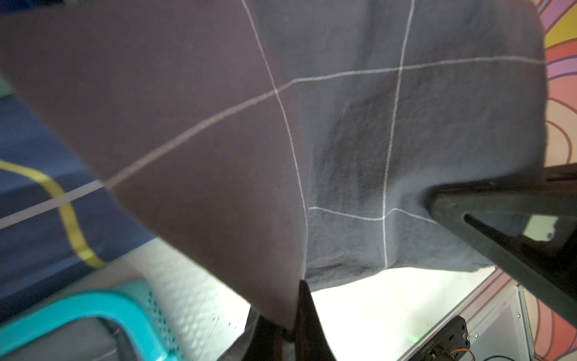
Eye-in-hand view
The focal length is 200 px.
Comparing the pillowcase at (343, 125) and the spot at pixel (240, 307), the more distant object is the spot at pixel (240, 307).
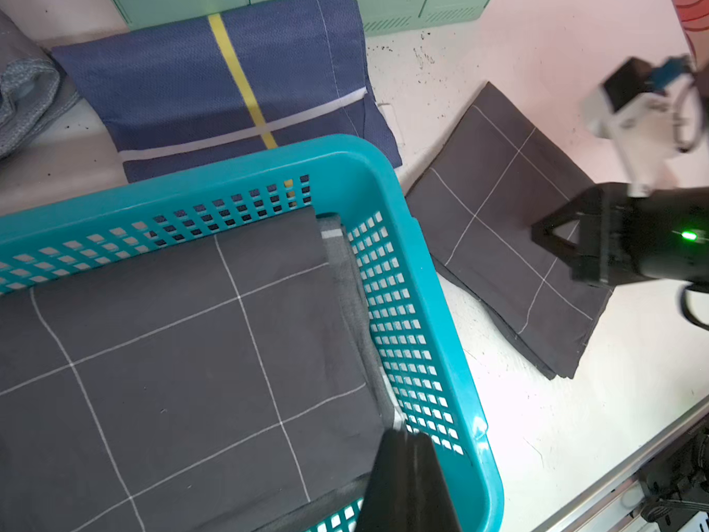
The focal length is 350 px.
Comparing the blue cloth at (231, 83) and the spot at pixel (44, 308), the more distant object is the blue cloth at (231, 83).
